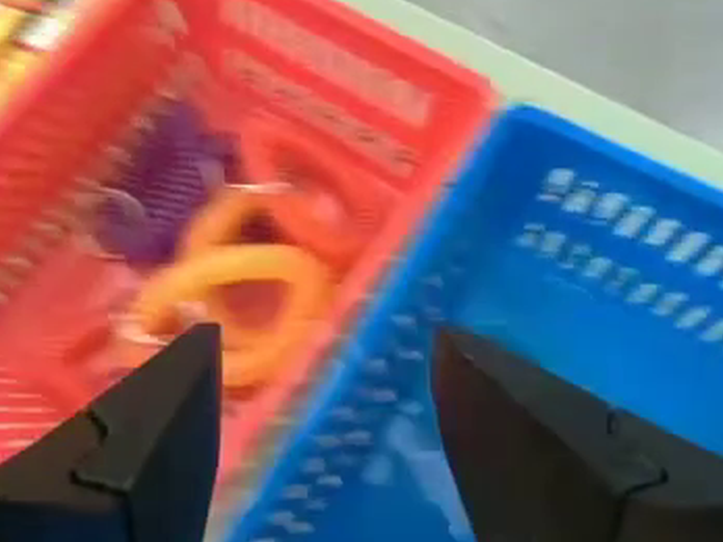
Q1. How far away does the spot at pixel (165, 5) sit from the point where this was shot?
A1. 200 mm.

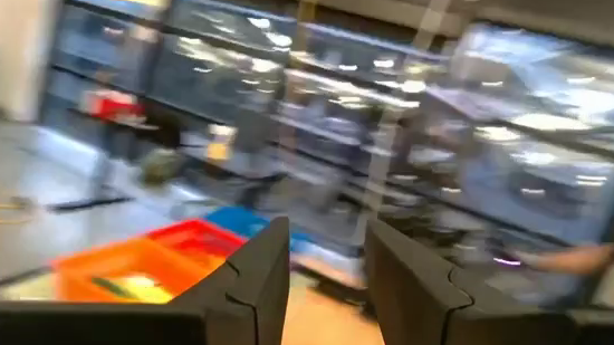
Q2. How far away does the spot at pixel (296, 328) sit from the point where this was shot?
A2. 623 mm.

